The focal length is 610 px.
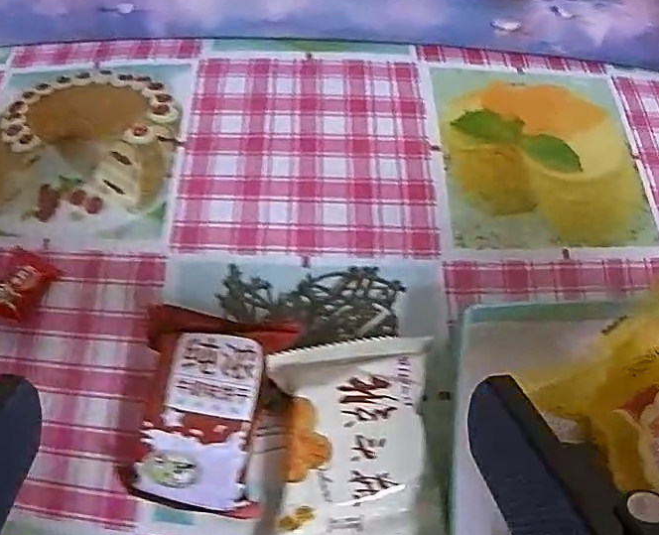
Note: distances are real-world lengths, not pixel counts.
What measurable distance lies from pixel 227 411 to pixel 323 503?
0.161 ft

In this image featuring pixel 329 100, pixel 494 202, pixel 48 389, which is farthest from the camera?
pixel 329 100

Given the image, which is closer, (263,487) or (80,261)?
(263,487)

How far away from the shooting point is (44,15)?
1.033ft

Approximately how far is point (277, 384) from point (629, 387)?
12.7 cm

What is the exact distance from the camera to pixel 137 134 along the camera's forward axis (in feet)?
0.985

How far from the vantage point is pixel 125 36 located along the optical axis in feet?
1.077

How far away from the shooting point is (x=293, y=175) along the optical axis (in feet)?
0.957

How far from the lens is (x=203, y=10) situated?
12.50 inches

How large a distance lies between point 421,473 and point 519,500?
0.424 feet

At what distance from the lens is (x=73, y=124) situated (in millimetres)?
303

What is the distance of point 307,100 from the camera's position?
0.314m

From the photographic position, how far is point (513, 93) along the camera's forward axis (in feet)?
1.057

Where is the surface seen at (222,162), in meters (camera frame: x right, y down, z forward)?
(-0.052, -0.052, 0.294)

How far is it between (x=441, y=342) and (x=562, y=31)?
0.202 meters

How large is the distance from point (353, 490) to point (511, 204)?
15.6 cm

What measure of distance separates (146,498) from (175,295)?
9.3 cm

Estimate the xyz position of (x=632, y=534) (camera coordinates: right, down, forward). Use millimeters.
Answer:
(44, 38, 73)

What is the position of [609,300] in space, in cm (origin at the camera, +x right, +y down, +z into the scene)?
(12.0, 1.6, 24.1)

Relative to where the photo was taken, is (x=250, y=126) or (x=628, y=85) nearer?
(x=250, y=126)

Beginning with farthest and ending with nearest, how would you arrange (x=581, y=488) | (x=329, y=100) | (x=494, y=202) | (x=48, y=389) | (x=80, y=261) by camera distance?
1. (x=329, y=100)
2. (x=494, y=202)
3. (x=80, y=261)
4. (x=48, y=389)
5. (x=581, y=488)

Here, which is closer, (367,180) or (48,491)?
(48,491)

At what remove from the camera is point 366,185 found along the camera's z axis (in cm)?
29.1
